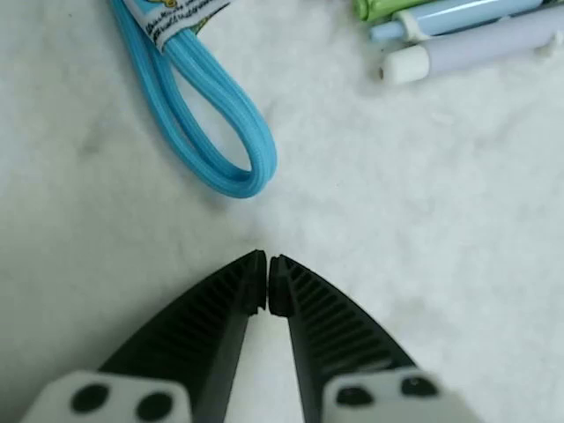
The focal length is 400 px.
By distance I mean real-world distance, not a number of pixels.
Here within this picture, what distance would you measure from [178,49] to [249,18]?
4.2 cm

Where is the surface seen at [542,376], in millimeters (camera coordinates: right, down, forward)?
(97, 64, 154)

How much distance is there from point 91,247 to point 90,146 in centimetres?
3.7

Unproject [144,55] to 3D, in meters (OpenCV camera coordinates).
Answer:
(-0.053, -0.057, 0.144)

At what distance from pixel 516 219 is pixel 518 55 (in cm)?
7.0

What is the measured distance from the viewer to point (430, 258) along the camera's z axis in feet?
0.510

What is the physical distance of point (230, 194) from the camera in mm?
143

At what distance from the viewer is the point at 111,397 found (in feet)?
0.241

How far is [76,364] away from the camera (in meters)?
0.139

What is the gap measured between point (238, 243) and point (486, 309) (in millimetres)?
100

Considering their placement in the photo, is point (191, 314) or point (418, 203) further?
point (418, 203)

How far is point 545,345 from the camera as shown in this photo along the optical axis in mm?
155

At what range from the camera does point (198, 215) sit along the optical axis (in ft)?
0.489

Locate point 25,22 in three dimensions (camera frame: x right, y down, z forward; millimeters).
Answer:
(-102, -72, 151)

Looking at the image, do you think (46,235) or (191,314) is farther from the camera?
(46,235)

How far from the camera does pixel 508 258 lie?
0.158 m

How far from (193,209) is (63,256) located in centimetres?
4.9

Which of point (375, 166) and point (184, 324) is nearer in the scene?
point (184, 324)

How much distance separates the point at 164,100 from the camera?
0.145 metres

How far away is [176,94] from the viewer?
14.4cm

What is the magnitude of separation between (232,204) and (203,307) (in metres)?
0.052
